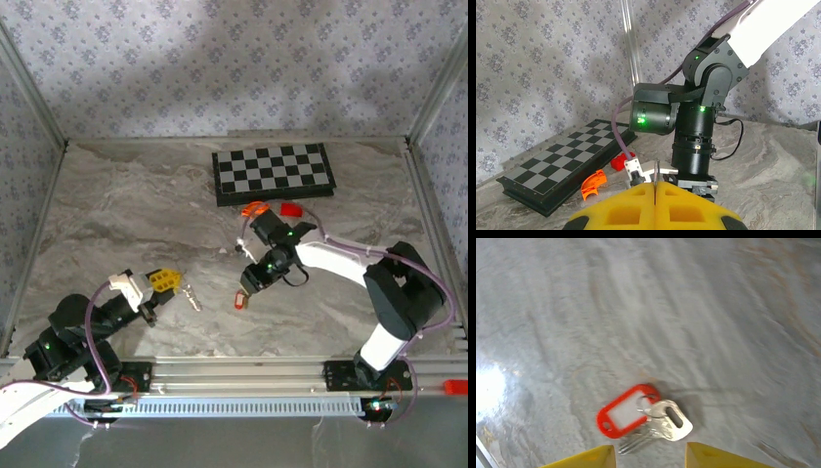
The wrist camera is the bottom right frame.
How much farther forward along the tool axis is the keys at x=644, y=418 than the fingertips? ~0.043 meters
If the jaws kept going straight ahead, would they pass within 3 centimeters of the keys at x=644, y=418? yes
